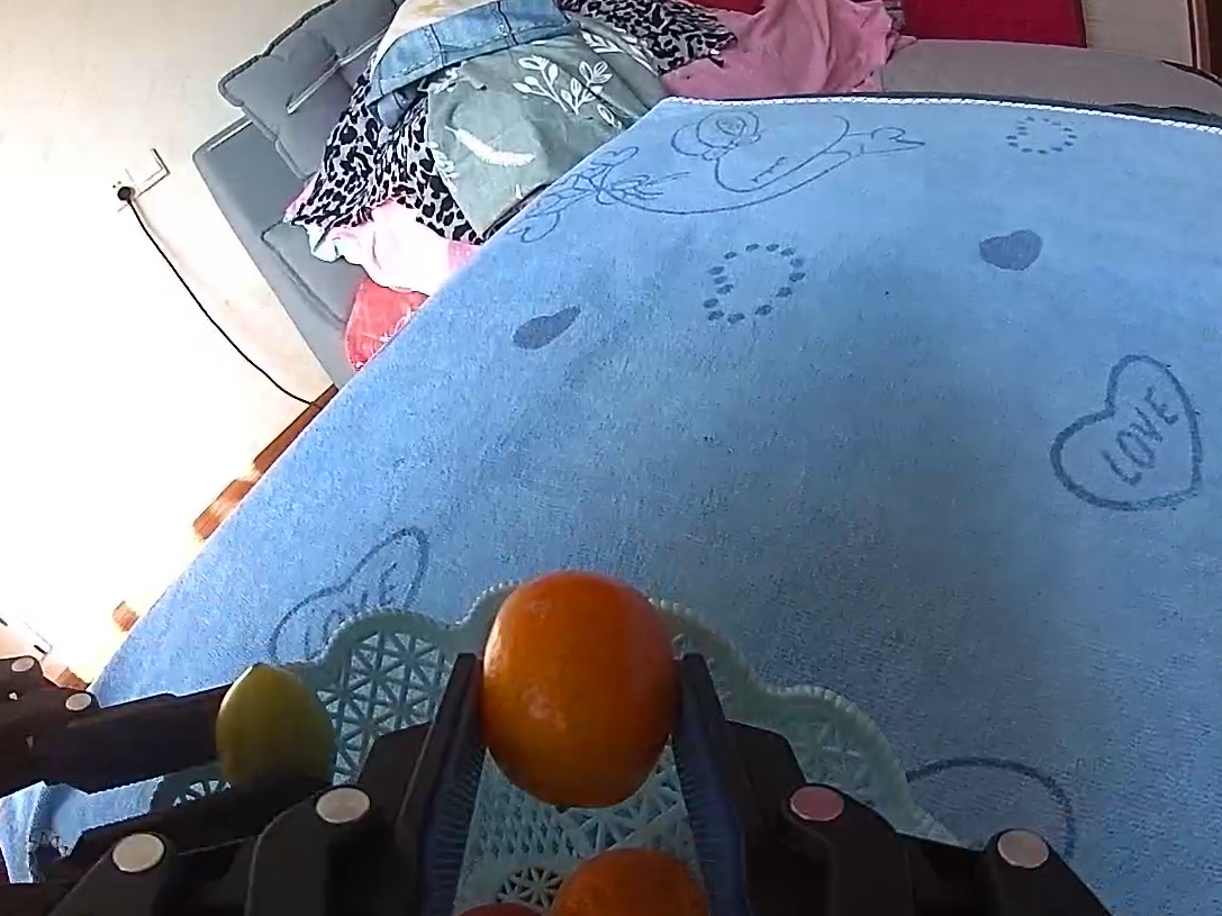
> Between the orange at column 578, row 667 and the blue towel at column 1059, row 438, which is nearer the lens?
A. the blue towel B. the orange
B. the orange
